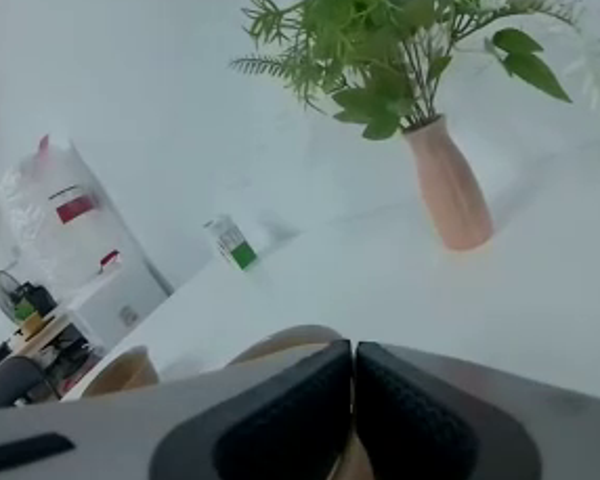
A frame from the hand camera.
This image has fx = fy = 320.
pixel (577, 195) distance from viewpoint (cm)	23.5
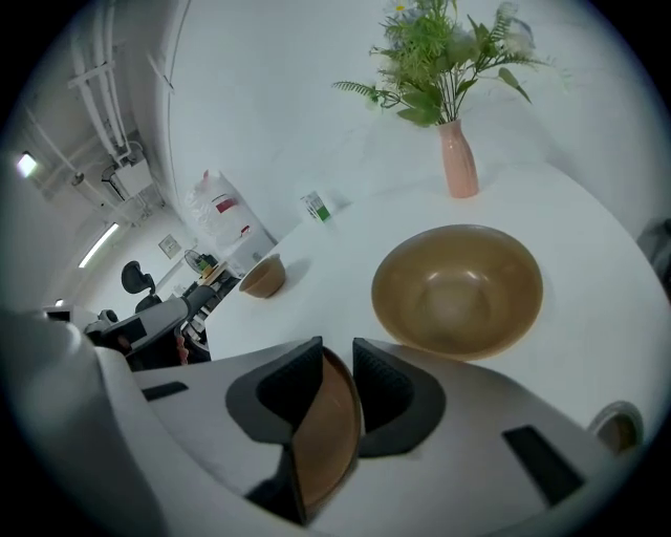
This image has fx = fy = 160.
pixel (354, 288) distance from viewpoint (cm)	21.0
